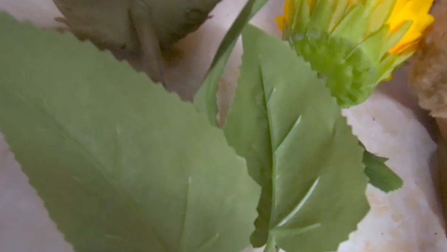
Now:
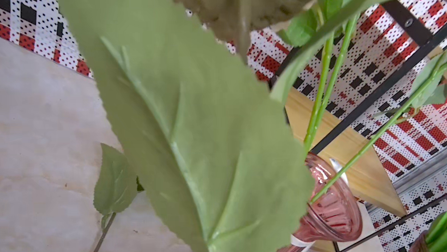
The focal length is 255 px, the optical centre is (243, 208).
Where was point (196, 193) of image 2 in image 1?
moved
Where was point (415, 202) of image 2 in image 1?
out of view
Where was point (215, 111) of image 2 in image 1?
moved
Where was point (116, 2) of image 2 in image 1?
moved
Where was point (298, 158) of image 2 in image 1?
moved
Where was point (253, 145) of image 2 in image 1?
moved
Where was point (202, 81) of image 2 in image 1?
moved
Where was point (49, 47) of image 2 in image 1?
out of view
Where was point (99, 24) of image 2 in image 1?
moved
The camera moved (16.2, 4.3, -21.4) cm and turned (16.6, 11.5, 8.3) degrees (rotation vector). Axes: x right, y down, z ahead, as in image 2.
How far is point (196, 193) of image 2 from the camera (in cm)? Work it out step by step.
Same point in image 1: it moved, so can't triangulate
Depth by eye: about 8.2 cm
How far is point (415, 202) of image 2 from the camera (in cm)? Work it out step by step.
Same point in image 1: out of view, so can't triangulate
Depth by eye: about 79.2 cm
